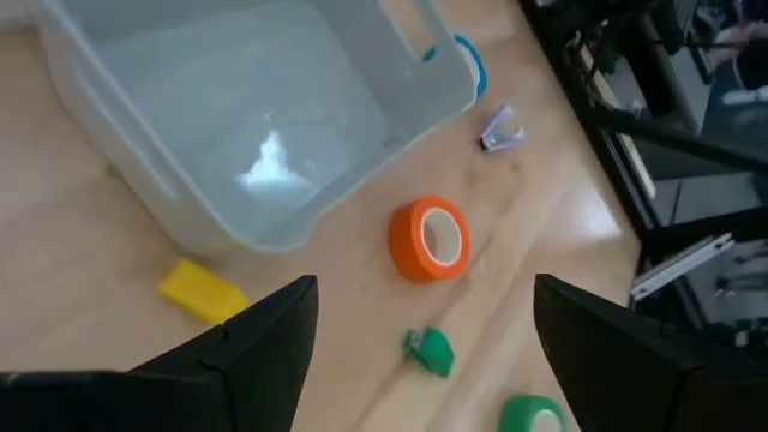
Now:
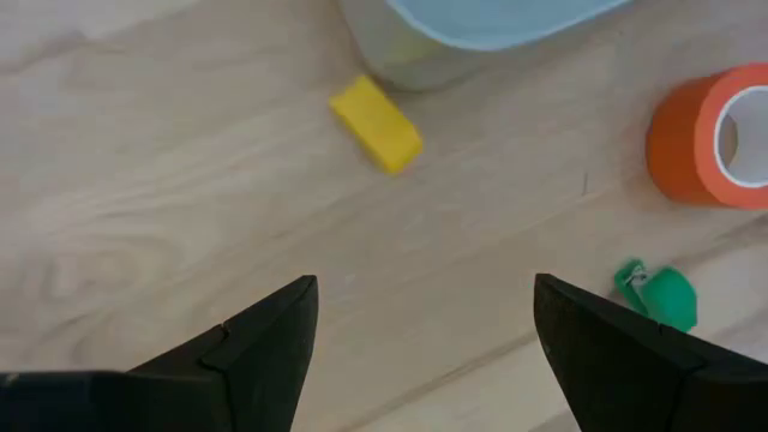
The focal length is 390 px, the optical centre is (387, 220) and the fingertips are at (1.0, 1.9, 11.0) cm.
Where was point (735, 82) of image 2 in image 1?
[422, 206]
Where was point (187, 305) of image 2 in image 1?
out of view
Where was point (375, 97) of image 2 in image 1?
[199, 274]
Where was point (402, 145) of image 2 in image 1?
[231, 305]
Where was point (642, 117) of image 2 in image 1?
[383, 235]
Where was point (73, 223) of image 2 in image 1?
out of view
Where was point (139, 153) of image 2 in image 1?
out of view
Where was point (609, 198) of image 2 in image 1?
[379, 292]
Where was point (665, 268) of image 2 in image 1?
[427, 329]
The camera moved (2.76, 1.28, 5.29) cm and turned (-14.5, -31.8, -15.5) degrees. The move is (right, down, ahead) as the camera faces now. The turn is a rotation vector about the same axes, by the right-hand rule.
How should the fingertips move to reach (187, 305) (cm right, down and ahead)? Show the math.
Match in image 1: out of view, so can't triangulate
Depth ≈ 16.2 cm
Right of the camera = (x - centre x) · depth / focal length = (187 - 387) · 16.2 / 390 = -8.3 cm
Down from the camera = (y - centre y) · depth / focal length = (305 - 220) · 16.2 / 390 = 3.5 cm
From the fingertips = (right, down, depth) - fingertips = (-8.3, 3.5, 16.2) - (1.0, 1.9, 11.0) = (-9.3, 1.6, 5.2) cm
Between the fingers? no
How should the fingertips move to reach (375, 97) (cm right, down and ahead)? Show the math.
Match in image 1: (199, 274)
Lens distortion: small
With the camera's turn undone = (199, 274) rotated by (14.5, 31.8, 15.5) degrees = (433, 154)
Parallax in x = 433 - 375 = 58 px
Pixels from centre = 433 - 387 = 46 px
Depth = (focal length · move right - pixels from centre · move ahead) / parallax = (390 · 2.76 - 46 · 5.29) / 58 = (1076.4 - 243.34) / 58 = 833.06 / 58 = 14.4 cm
Right of the camera = (x - centre x) · depth / focal length = (375 - 387) · 14.4 / 390 = -0.4 cm
Down from the camera = (y - centre y) · depth / focal length = (97 - 220) · 14.4 / 390 = -4.5 cm
From the fingertips = (right, down, depth) - fingertips = (-0.4, -4.5, 14.4) - (1.0, 1.9, 11.0) = (-1.4, -6.4, 3.4) cm
Between the fingers? no
